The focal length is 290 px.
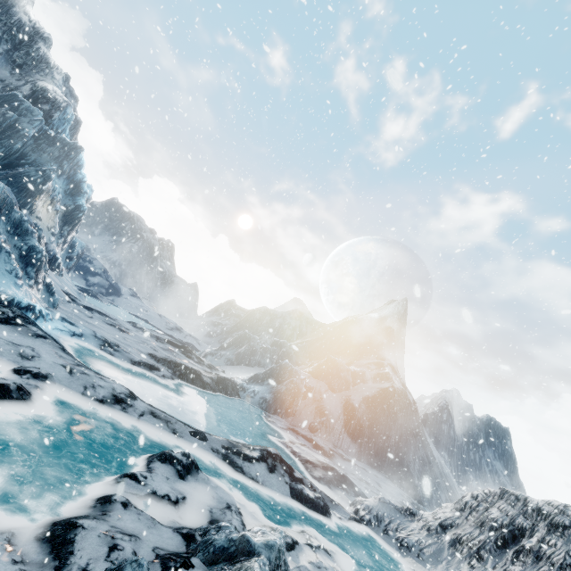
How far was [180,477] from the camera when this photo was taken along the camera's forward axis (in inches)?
314

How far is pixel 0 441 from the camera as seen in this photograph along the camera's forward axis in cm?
611

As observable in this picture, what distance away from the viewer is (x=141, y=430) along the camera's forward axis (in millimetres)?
9922

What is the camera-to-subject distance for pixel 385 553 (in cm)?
1179

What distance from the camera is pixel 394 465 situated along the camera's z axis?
104ft

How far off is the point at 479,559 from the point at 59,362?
18336 millimetres

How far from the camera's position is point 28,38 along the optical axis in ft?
106

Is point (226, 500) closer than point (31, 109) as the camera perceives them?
Yes

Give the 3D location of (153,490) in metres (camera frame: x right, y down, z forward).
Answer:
(-3.14, 4.86, 6.77)

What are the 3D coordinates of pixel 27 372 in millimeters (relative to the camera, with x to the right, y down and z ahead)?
(-7916, 2666, 8750)

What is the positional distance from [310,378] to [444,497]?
64.2ft

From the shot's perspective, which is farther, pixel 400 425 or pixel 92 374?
pixel 400 425

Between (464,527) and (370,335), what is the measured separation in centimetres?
4747

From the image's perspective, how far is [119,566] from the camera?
3.97 meters

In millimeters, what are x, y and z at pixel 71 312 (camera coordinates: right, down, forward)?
(-16150, 2057, 21578)

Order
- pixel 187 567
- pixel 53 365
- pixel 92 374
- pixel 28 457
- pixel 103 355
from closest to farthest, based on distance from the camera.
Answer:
pixel 187 567 → pixel 28 457 → pixel 53 365 → pixel 92 374 → pixel 103 355

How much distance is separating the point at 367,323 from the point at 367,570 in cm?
5612

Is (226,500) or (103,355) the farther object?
(103,355)

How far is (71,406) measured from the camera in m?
8.97

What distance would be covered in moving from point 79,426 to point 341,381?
35565 mm

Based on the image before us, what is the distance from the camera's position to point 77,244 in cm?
3519

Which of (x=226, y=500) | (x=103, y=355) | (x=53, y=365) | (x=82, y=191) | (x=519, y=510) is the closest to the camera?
(x=226, y=500)

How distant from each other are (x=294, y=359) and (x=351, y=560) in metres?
44.2
